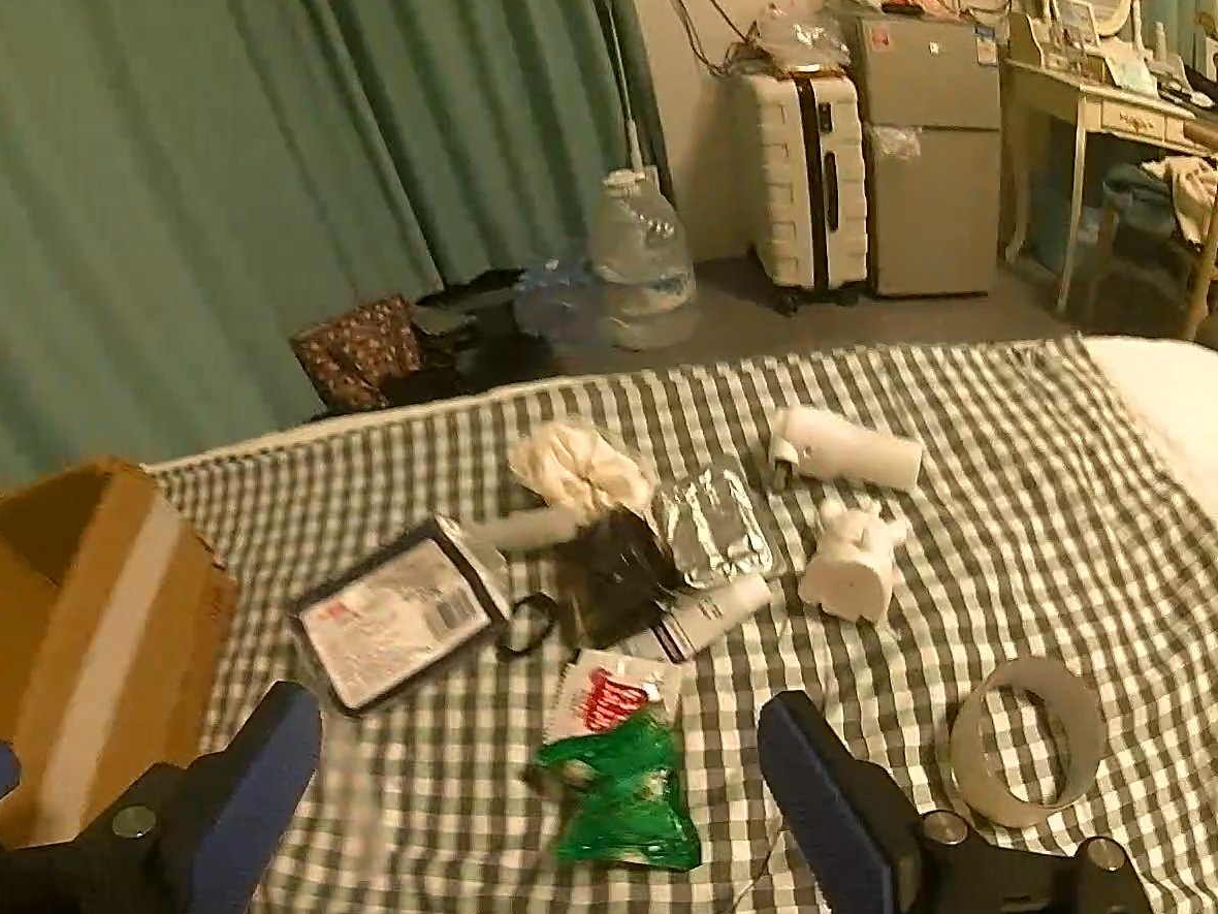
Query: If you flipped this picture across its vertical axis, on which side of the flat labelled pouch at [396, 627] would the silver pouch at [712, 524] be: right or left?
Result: left
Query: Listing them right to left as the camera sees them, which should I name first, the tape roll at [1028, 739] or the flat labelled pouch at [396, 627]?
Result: the tape roll
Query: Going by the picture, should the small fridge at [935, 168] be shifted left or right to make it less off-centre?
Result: left
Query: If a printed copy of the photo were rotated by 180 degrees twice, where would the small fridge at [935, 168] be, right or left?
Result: right
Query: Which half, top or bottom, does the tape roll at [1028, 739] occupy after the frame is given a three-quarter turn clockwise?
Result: top
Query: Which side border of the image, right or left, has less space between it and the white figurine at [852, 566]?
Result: right
